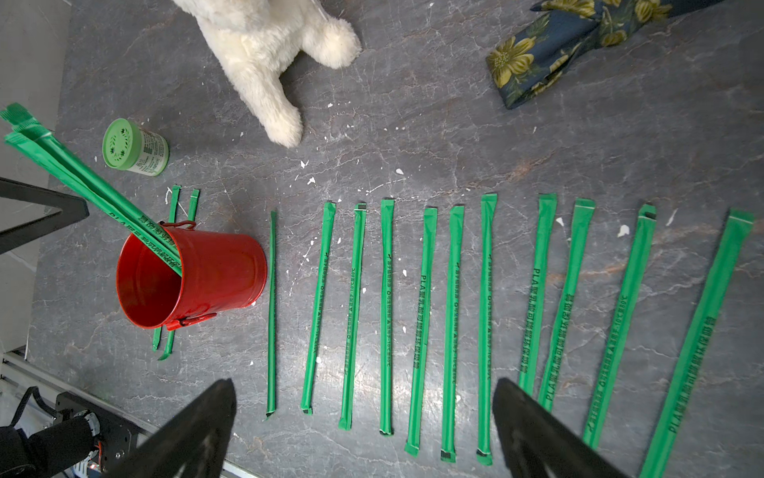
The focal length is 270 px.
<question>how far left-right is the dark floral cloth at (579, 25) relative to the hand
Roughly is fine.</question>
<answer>It's 18 centimetres right.</answer>
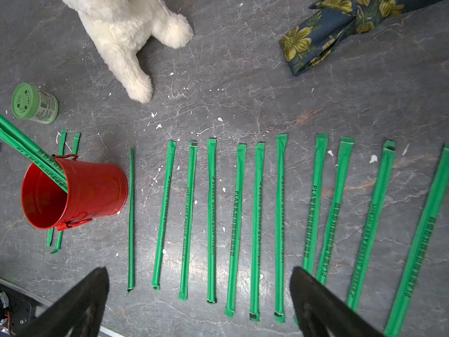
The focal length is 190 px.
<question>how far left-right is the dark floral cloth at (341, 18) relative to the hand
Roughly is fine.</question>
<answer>It's 17 centimetres right.</answer>
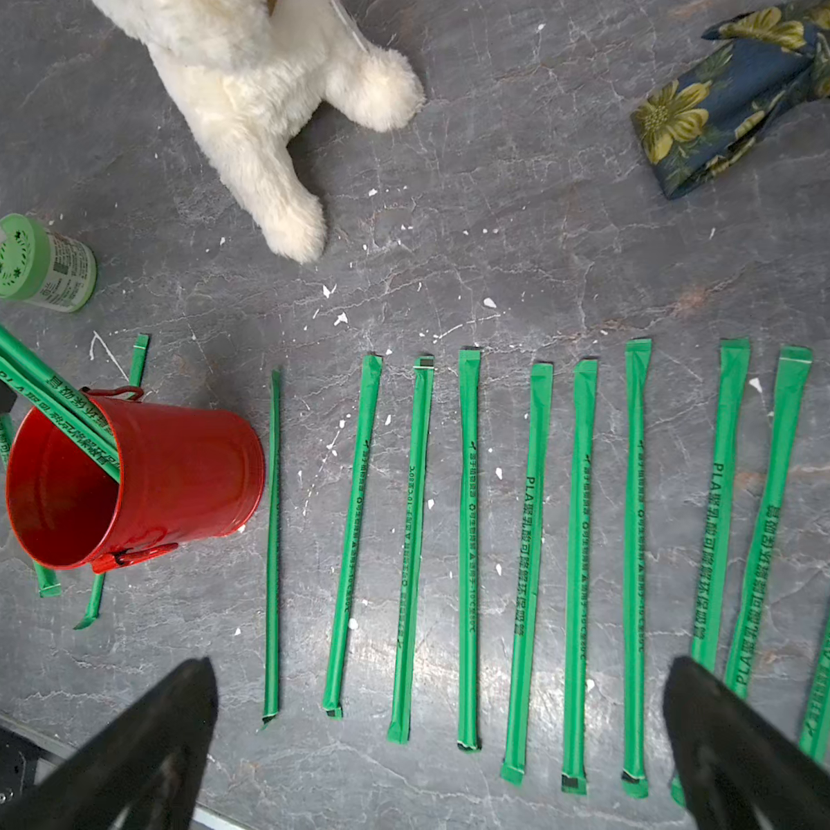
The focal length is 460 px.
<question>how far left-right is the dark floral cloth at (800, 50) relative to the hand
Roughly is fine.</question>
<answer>It's 17 centimetres right.</answer>
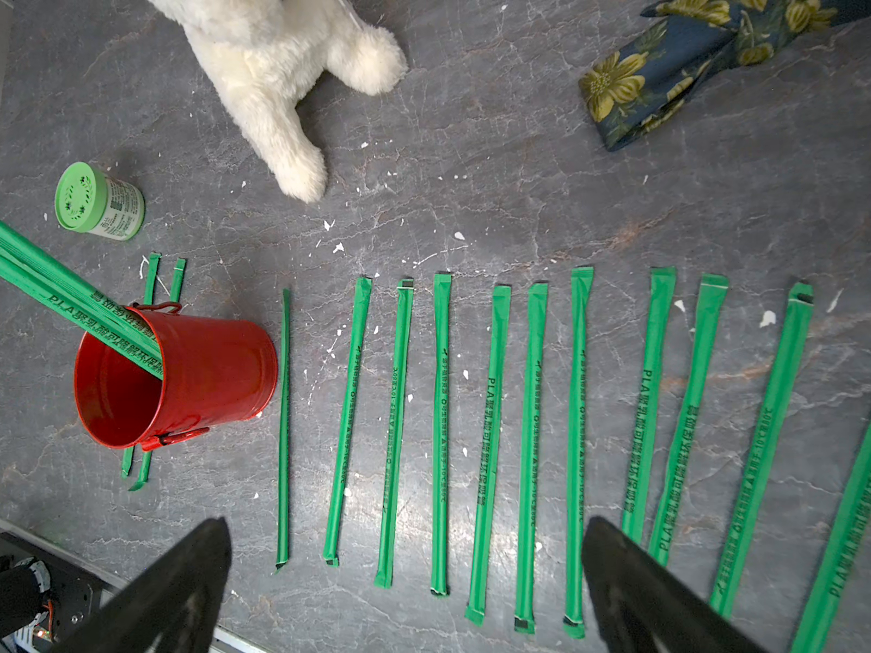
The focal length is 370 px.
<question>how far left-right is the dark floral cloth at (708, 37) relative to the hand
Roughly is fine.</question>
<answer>It's 18 centimetres right.</answer>
